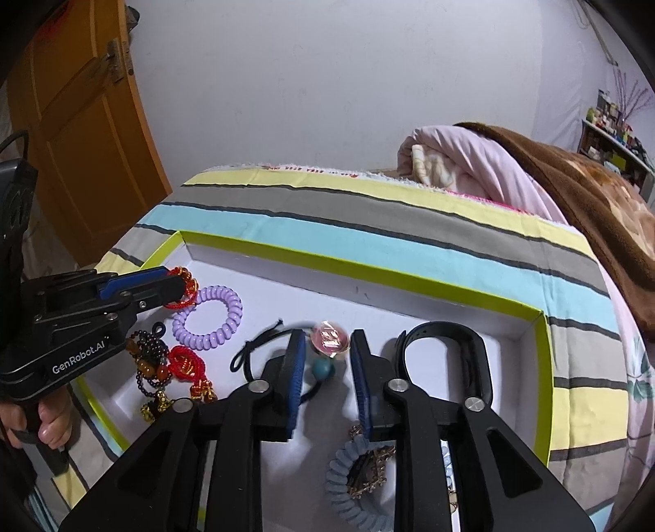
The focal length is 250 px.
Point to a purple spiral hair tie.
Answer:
(208, 315)

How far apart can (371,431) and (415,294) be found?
93 mm

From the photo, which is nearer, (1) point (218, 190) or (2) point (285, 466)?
(2) point (285, 466)

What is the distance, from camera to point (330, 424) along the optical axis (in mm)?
112

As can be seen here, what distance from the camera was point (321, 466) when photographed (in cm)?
9.7

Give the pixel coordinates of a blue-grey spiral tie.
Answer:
(348, 483)

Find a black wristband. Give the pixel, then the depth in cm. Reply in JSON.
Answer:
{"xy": [446, 352], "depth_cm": 13.2}

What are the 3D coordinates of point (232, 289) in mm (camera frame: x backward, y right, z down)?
(-178, -69, 11)

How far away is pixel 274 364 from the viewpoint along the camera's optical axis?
9.3 centimetres

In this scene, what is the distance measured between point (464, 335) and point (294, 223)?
0.171 metres

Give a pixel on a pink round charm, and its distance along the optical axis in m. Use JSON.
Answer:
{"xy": [329, 337], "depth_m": 0.125}

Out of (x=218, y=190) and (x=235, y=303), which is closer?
(x=235, y=303)

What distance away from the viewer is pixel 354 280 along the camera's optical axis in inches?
5.97

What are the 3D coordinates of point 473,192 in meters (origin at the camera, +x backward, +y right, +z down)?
(-0.391, 0.272, -0.153)

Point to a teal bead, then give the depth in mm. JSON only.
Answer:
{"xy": [323, 368], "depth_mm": 123}

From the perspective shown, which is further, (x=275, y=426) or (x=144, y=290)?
(x=144, y=290)

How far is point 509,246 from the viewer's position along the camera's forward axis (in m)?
0.187

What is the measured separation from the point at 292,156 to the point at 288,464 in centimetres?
120.7

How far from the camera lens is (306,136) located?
3.385 ft

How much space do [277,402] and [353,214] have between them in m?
0.189

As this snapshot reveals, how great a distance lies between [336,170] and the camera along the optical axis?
29.7cm

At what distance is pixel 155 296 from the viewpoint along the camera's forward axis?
0.130 meters
